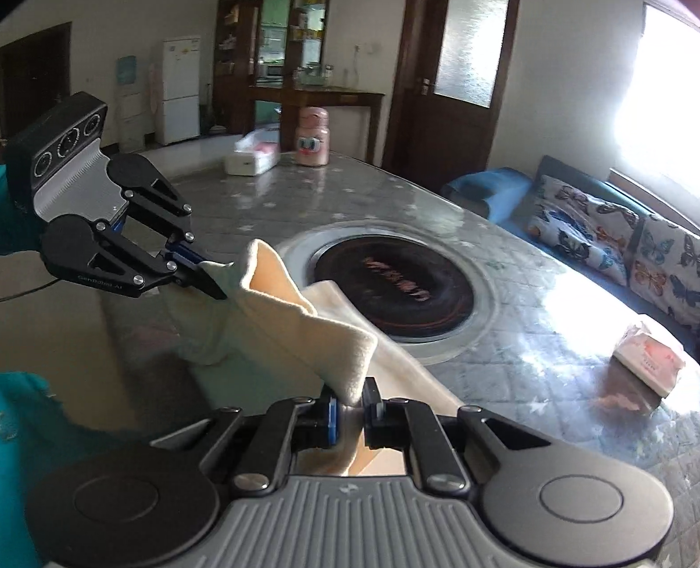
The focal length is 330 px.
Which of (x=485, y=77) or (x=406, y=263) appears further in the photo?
(x=485, y=77)

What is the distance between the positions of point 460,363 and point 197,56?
174.65 inches

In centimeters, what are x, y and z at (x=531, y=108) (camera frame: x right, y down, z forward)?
(110.5, -109.7, 160.7)

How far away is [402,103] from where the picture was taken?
2287 mm

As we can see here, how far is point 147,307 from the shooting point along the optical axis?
0.347m

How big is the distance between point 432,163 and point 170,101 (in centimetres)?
314.8

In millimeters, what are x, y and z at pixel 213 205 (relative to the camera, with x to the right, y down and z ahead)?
(-257, -152, 581)

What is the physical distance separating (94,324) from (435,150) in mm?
2525

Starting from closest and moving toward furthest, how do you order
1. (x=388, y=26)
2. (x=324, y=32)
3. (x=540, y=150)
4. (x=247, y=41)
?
1. (x=540, y=150)
2. (x=388, y=26)
3. (x=324, y=32)
4. (x=247, y=41)

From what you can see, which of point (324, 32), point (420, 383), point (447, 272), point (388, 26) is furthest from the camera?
point (324, 32)

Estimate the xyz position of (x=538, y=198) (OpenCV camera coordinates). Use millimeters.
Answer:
(1025, -485, 1567)

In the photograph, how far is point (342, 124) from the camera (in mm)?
2479

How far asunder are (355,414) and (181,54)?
4.414 m

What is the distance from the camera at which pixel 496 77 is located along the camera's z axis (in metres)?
1.756

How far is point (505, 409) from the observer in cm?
28.8

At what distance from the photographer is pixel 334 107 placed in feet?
7.839

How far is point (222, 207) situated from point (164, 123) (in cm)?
380.9

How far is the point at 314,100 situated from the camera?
2.031m

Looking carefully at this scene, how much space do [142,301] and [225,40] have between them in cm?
463.8

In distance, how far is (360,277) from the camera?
447 millimetres

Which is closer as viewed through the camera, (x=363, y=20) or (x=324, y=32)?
(x=363, y=20)

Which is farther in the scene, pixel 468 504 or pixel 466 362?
pixel 466 362

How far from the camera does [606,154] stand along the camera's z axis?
1.395m
